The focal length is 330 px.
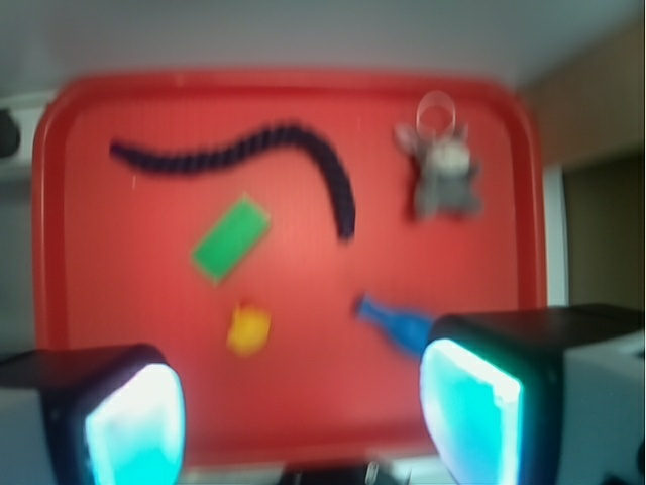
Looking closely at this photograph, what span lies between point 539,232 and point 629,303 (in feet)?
0.284

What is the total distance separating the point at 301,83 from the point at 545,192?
235mm

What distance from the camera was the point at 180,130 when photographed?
257 mm

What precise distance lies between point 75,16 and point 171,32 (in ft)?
0.196

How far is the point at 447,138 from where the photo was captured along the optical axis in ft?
0.880

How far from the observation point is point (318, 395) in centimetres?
26.4

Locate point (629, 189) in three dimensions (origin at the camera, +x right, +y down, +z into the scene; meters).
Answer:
(0.244, -0.044, 0.226)

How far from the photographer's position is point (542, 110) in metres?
0.261

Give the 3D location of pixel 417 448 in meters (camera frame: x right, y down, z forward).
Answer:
(0.089, 0.161, 0.259)

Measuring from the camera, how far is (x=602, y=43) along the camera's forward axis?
0.196 m

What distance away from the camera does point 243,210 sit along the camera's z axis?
0.253 metres

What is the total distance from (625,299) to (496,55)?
215 millimetres

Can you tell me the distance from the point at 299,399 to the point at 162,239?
0.541 feet

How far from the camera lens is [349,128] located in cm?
27.0

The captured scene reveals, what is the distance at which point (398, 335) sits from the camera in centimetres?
25.8

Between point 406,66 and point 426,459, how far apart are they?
0.321 metres

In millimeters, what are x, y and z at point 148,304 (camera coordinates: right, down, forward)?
(-121, 44, 251)

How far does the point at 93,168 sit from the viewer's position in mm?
249
